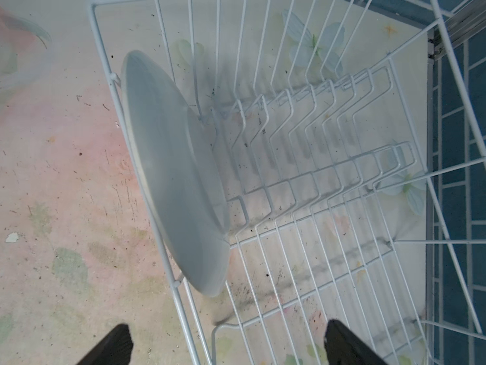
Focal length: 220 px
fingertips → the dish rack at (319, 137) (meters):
0.301
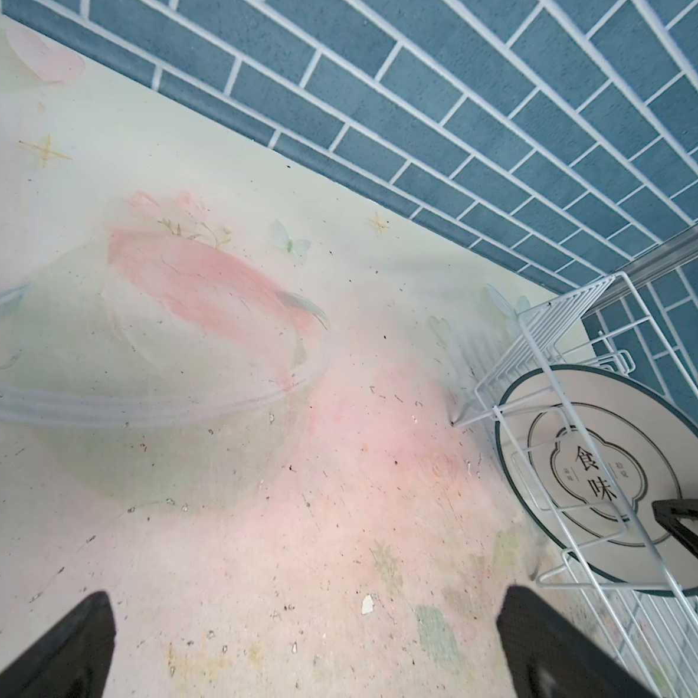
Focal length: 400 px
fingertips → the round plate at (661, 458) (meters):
0.313
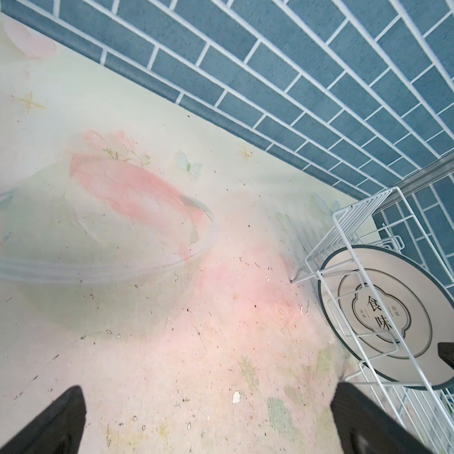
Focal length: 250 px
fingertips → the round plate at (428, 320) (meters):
0.313
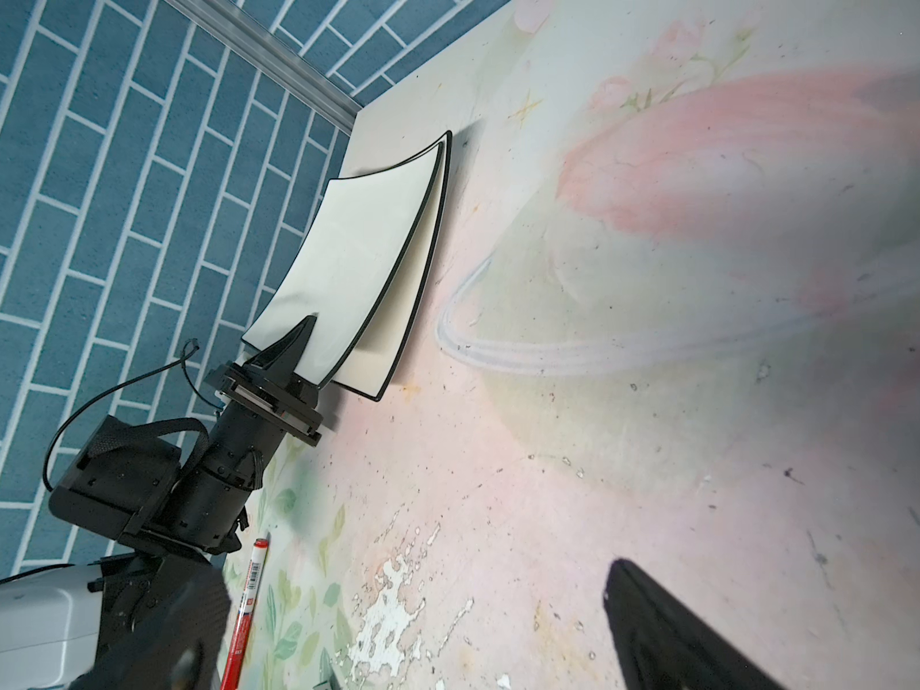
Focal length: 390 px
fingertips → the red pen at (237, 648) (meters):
0.448
